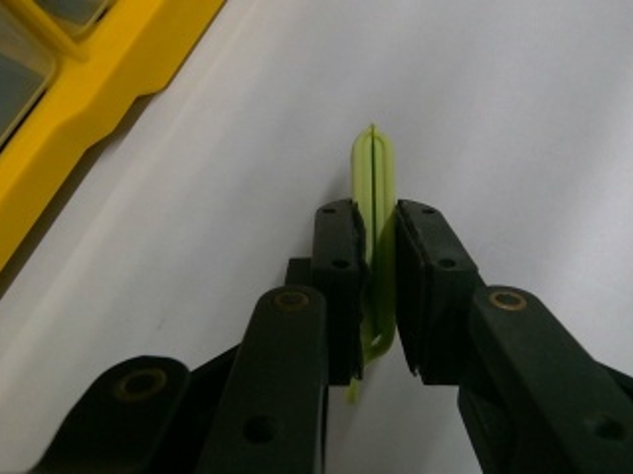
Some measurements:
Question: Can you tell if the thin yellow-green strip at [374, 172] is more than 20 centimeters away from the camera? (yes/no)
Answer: no

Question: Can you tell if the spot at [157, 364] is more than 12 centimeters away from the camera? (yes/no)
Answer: no

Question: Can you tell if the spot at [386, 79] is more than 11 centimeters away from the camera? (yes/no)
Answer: yes

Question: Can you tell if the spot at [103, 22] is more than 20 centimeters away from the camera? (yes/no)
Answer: no

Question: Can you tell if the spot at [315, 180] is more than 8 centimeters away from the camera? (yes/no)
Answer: yes

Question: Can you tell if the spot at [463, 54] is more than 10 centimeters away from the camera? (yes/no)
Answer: yes

